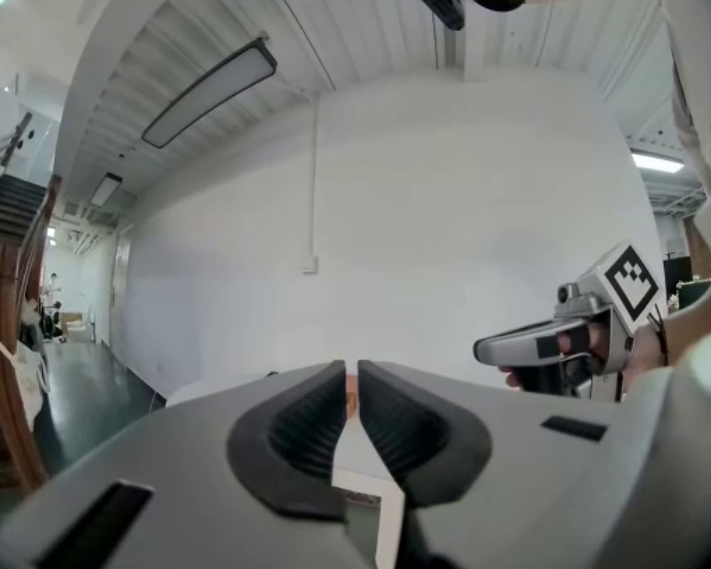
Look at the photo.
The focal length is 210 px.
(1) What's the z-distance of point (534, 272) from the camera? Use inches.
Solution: The depth is 29.2 in.
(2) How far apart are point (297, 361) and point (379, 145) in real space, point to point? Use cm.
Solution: They're about 124.4 cm apart.
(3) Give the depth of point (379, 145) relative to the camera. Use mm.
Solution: That's 989 mm.
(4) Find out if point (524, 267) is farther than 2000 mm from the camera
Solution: no
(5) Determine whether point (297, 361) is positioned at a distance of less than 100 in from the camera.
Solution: yes
